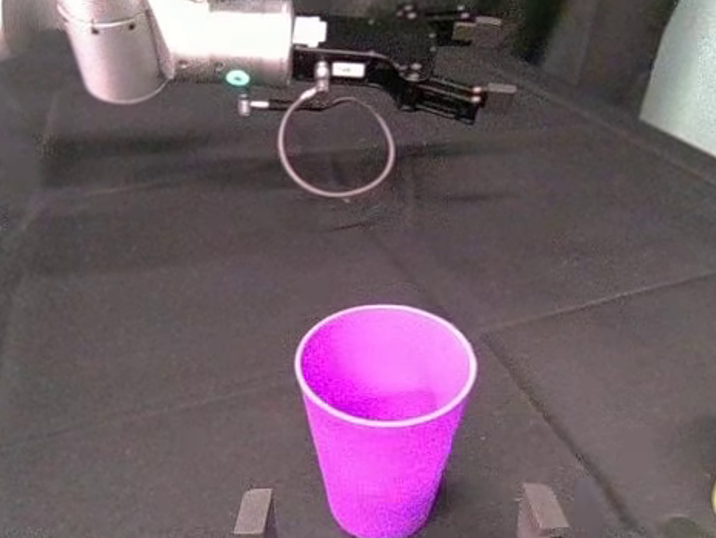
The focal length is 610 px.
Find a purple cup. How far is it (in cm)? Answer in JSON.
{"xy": [385, 373], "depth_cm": 25.4}
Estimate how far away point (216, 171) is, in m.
0.530
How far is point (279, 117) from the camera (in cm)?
63.2
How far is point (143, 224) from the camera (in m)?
0.457
